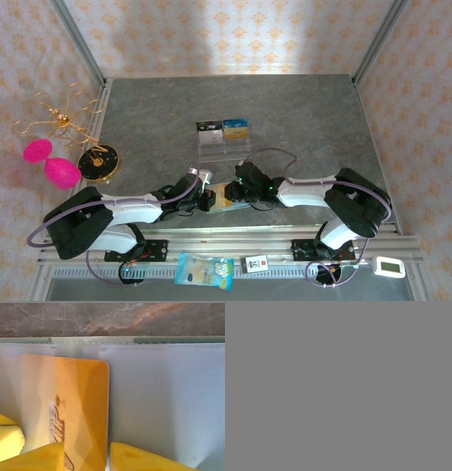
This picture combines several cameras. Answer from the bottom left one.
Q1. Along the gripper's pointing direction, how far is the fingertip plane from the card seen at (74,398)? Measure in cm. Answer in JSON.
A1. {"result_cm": 1.4}

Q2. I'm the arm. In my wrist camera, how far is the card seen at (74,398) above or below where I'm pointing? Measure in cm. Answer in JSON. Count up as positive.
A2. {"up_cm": 1.7}

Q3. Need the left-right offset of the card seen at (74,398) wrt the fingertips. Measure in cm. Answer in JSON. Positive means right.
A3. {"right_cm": -0.6}

